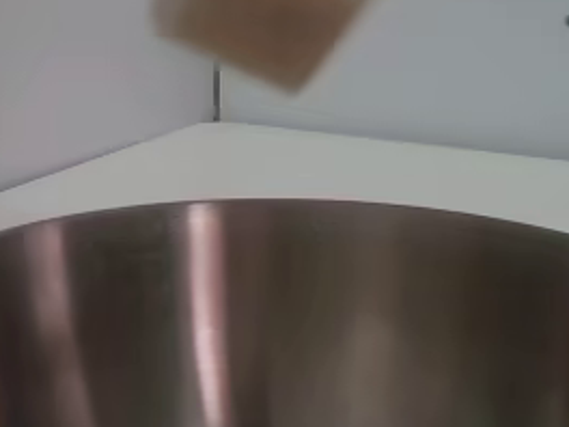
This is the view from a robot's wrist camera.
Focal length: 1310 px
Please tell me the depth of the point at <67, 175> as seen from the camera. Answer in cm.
Looks like 80.8 centimeters.
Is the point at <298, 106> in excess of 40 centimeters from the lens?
yes
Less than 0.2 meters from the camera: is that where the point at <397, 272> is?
no
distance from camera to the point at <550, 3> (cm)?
86.4 centimeters from the camera.
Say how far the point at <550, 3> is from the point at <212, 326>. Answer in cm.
Close to 51.4 centimeters.
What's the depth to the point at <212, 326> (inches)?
I'd estimate 16.6 inches.
